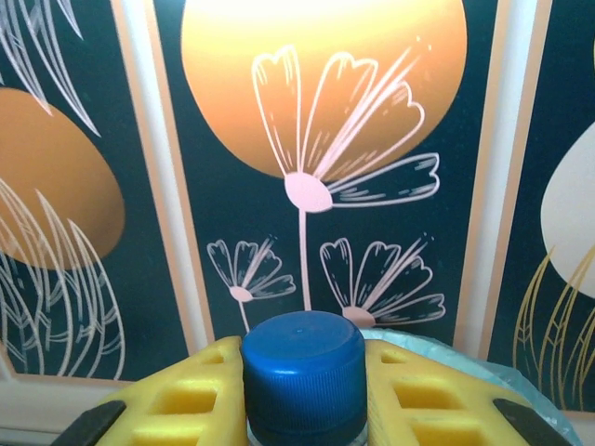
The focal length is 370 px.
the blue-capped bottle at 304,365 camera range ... 7 cm
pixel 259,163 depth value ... 39 cm
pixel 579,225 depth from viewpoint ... 37 cm
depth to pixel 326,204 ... 40 cm
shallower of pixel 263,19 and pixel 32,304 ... pixel 263,19
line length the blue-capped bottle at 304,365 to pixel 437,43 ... 34 cm
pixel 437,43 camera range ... 32 cm
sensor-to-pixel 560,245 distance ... 38 cm
